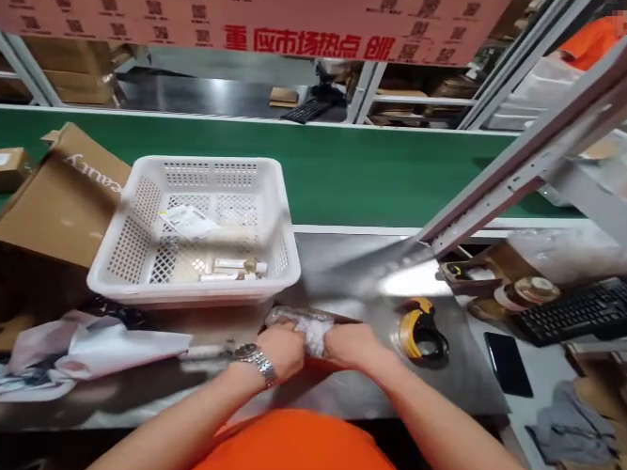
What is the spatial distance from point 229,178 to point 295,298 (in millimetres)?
431

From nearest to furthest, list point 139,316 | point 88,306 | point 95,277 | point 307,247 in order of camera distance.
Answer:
point 95,277, point 88,306, point 139,316, point 307,247

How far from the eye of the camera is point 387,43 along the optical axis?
1.215 ft

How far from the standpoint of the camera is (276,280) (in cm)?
50.2

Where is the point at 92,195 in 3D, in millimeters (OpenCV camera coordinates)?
(-382, -89, 468)

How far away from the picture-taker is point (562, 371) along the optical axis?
2.807 feet

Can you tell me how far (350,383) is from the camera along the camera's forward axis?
66.0 centimetres

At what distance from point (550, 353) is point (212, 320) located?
3.055 feet

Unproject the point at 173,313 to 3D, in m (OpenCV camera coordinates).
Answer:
(-0.397, 0.290, 0.825)

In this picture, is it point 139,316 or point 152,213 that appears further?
point 152,213

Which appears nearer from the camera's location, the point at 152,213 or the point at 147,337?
the point at 147,337

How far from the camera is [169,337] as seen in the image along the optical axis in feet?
1.719

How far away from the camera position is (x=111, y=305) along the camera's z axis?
51.0 cm

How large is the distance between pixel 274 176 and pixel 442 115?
4.807ft

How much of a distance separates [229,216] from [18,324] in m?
0.456

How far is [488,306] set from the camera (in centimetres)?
91.3

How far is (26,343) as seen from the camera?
45.7cm

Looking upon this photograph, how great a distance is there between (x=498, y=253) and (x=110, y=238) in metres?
1.006

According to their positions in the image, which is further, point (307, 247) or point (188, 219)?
point (307, 247)

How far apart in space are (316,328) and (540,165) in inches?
23.97

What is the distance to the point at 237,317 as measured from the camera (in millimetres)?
914

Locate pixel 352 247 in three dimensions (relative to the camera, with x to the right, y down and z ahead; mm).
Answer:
(111, 45, 914)

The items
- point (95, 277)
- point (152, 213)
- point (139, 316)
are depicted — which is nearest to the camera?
point (95, 277)
